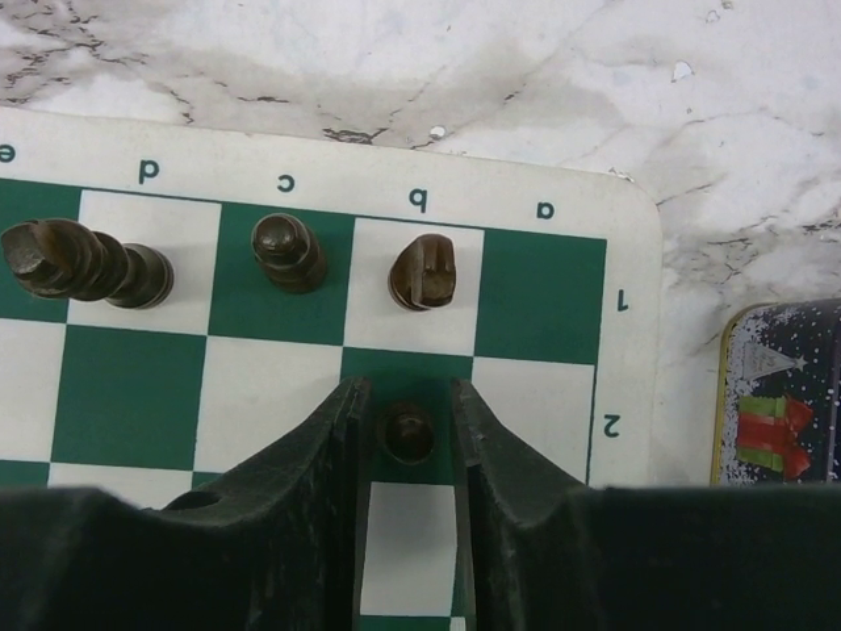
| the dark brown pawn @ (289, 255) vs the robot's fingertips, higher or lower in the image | higher |
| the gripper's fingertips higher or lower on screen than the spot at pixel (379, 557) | higher |
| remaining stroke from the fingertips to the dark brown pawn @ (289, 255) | 0.7cm |
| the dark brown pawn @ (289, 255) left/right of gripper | left |
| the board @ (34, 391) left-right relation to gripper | left |
